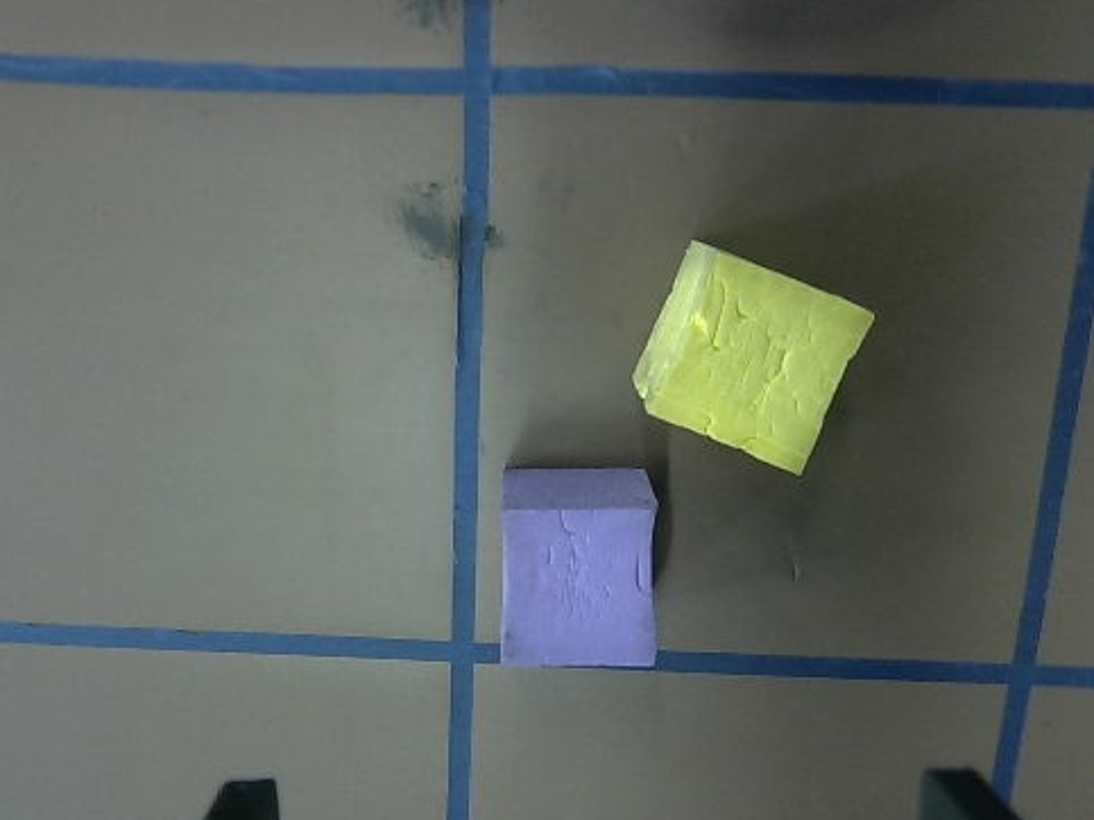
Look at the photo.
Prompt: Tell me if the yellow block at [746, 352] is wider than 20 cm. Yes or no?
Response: no

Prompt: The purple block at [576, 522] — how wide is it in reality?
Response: 5.3 cm

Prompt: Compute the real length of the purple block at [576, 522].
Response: 7.5 cm

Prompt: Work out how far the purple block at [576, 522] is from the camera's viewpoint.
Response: 37.7 cm

